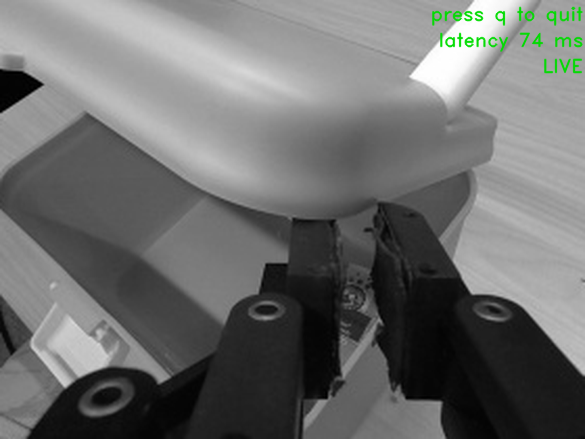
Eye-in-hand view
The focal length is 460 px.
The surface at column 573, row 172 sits 0.345 m from the camera.
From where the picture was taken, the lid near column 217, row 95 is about 0.085 m away.
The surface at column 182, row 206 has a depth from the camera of 0.371 m.
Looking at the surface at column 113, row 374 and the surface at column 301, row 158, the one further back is the surface at column 301, row 158.
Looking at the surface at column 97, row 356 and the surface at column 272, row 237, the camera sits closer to the surface at column 97, row 356.
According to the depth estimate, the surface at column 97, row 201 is 0.307 m from the camera.
